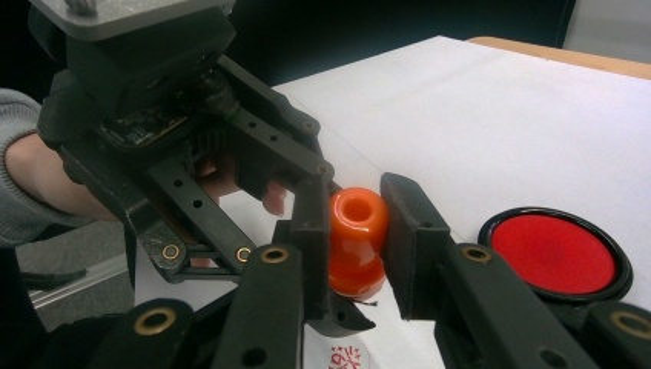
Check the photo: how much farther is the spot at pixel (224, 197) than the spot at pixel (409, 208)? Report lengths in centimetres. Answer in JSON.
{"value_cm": 20.0}
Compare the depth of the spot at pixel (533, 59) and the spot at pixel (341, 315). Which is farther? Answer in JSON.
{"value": "spot at pixel (533, 59)"}
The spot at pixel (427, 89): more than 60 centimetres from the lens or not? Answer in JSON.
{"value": false}
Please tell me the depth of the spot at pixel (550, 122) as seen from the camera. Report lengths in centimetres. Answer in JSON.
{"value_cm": 30.1}
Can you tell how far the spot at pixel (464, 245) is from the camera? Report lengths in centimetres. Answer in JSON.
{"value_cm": 7.4}
